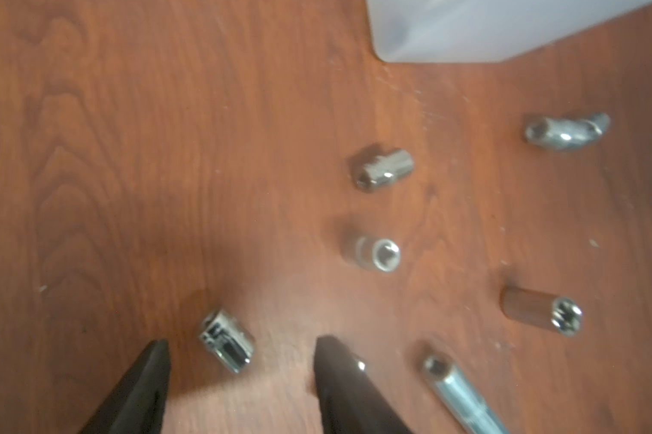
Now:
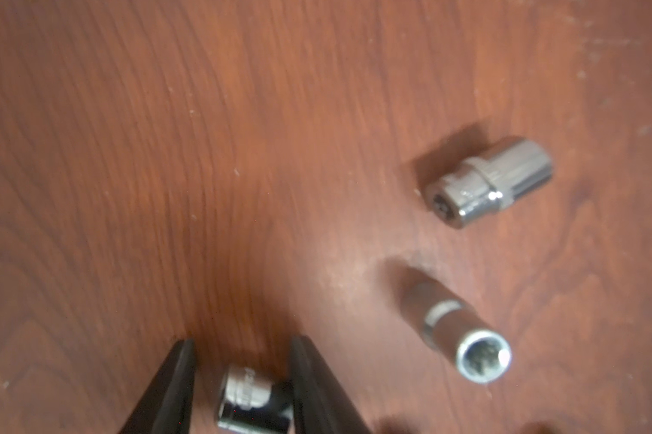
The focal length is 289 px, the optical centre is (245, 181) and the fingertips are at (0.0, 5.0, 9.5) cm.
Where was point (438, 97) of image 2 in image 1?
[358, 126]
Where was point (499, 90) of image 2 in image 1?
[387, 128]
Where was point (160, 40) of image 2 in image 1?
[211, 65]
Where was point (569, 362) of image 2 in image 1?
[435, 296]
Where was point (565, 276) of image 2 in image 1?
[428, 239]
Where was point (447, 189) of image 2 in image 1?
[366, 169]
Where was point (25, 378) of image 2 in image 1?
[62, 284]
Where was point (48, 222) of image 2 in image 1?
[114, 160]
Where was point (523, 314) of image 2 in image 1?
[409, 260]
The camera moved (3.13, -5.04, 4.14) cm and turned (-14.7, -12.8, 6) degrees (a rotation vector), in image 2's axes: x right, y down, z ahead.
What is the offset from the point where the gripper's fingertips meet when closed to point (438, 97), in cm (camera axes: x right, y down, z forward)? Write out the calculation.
Match in image 1: (358, 126)
Lens distortion: small
With the camera's turn undone = (358, 126) rotated by (14.7, 12.8, -6) degrees = (446, 11)
Disparity in y = 11 − 97 = -86 px
Pixels from centre = 11 − 181 = -170 px
Depth = (focal length × move down − pixels from centre × move ahead) / disparity = (289 × (-5.04) − (-170) × 4.14) / (-86) = (-1456.56 − (-703.8)) / (-86) = -752.76 / (-86) = 8.8 cm
Right of the camera ≈ 5.9 cm
Down from the camera ≈ -2.4 cm
From the fingertips = (right, down, depth) − fingertips = (5.9, -2.4, 8.8) − (0.0, 5.0, 9.5) = (5.9, -7.4, -0.7) cm
Between the fingers? no
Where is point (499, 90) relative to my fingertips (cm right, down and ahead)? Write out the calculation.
Match in image 1: (387, 128)
Lens distortion: small
With the camera's turn undone = (387, 128) rotated by (14.7, 12.8, -6) degrees = (487, 6)
Disparity in y = 6 − 90 = -84 px
Pixels from centre = 6 − 181 = -175 px
Depth = (focal length × move down − pixels from centre × move ahead) / disparity = (289 × (-5.04) − (-175) × 4.14) / (-84) = (-1456.56 − (-724.5)) / (-84) = -732.06 / (-84) = 8.7 cm
Right of the camera ≈ 7.6 cm
Down from the camera ≈ -2.6 cm
From the fingertips = (right, down, depth) − fingertips = (7.6, -2.6, 8.7) − (0.0, 5.0, 9.5) = (7.6, -7.6, -0.8) cm
Between the fingers? no
